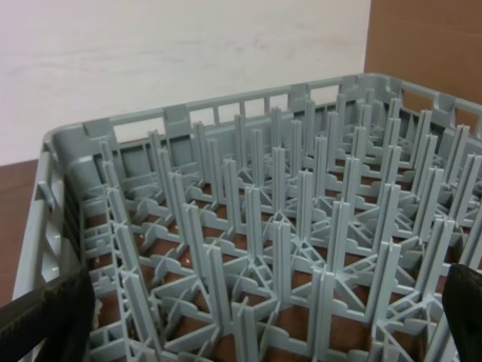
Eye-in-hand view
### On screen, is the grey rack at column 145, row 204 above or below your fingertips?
Above

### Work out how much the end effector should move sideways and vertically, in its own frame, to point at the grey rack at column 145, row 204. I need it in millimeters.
Left by 144 millimeters and down by 125 millimeters

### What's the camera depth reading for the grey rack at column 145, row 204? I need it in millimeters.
388 millimeters

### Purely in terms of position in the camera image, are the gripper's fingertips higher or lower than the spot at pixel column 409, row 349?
Higher

